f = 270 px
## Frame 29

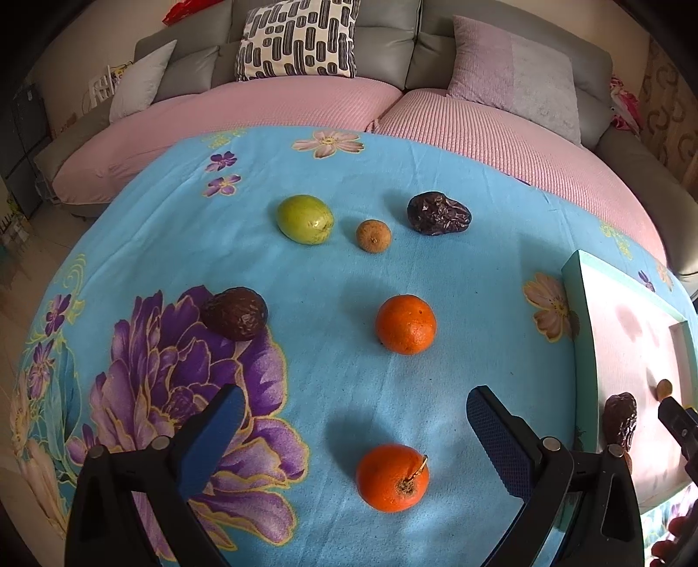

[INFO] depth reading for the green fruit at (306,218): 7 in
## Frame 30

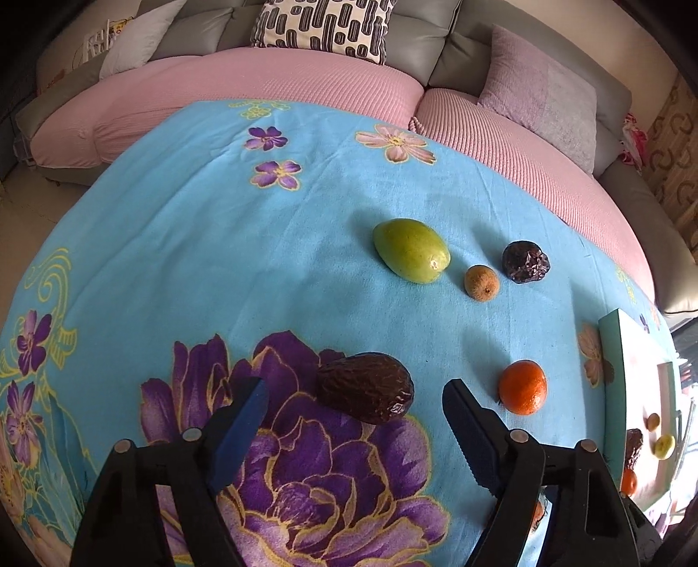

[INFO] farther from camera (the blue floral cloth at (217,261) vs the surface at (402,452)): The blue floral cloth at (217,261)
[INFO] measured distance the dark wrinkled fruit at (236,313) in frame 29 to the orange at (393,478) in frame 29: 5 in
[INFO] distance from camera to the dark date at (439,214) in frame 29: 8 in
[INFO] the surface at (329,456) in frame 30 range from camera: 4 in
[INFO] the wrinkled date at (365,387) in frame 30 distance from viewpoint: 4 in
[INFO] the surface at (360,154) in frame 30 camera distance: 9 in
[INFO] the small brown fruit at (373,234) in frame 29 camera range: 7 in
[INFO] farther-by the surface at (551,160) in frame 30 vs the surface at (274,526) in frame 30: 12 in
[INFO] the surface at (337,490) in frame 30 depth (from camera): 4 in
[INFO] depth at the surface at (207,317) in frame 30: 5 in
